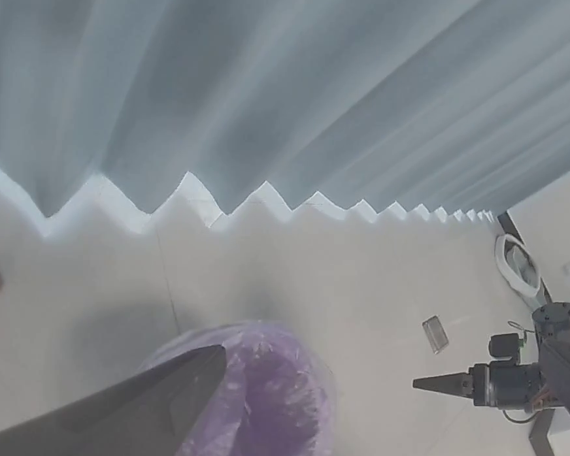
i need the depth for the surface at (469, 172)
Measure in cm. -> 112.3 cm.
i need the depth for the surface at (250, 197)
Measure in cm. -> 91.4 cm.
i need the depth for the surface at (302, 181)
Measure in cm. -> 86.8 cm.
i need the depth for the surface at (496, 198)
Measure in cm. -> 162.3 cm.
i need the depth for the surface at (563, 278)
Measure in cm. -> 177.9 cm.
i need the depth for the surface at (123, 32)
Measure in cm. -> 34.7 cm.
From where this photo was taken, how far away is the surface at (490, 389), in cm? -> 30.8 cm.
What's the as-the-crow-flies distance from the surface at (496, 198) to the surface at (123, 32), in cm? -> 186.8 cm.
